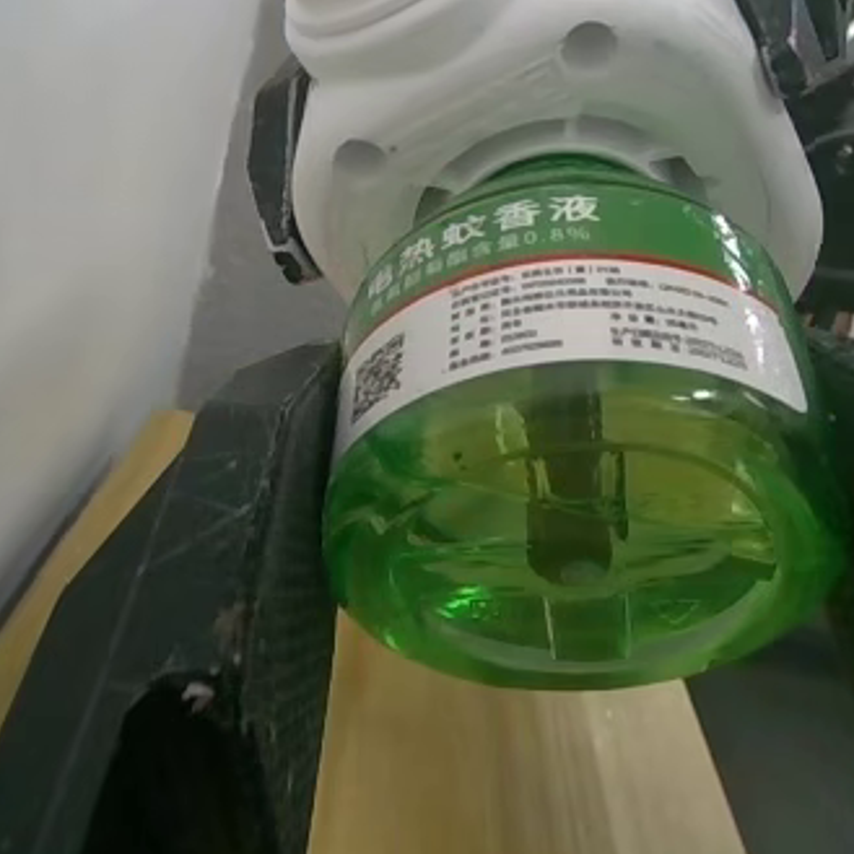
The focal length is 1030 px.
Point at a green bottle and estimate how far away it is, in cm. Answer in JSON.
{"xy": [652, 504], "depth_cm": 8.2}
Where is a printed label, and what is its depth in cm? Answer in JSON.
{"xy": [554, 310], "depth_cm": 8.1}
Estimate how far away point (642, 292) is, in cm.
8.0
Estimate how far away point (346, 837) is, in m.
0.27
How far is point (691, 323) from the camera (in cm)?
7.9
